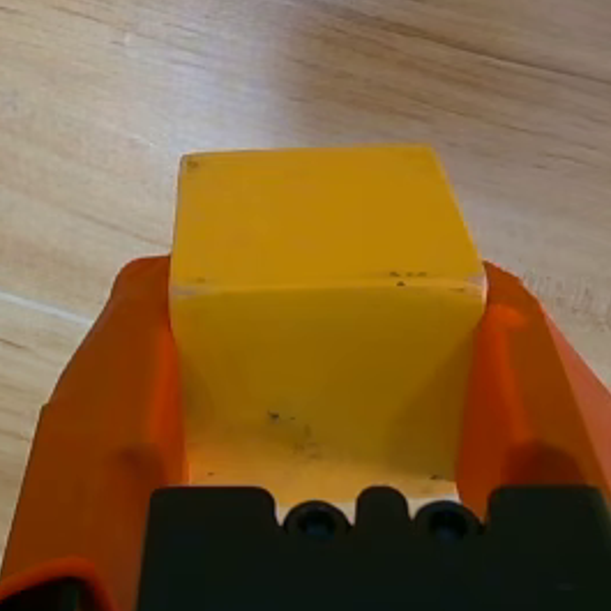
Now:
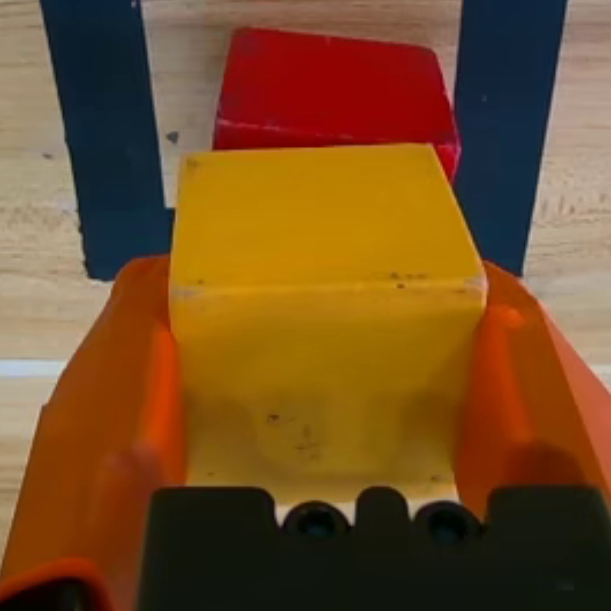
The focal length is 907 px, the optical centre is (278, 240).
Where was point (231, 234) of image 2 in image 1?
moved
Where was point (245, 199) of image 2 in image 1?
moved
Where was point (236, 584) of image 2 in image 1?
on the gripper
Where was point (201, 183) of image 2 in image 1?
moved
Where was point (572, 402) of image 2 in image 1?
on the gripper
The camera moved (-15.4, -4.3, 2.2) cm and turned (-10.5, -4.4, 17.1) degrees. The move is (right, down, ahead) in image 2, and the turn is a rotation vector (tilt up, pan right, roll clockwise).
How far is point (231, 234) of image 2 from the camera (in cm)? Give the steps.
Same point in image 1: it moved, so can't triangulate
Depth by eye ~ 12.6 cm
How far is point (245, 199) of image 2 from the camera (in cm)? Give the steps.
Same point in image 1: it moved, so can't triangulate
Depth by eye ~ 13.2 cm
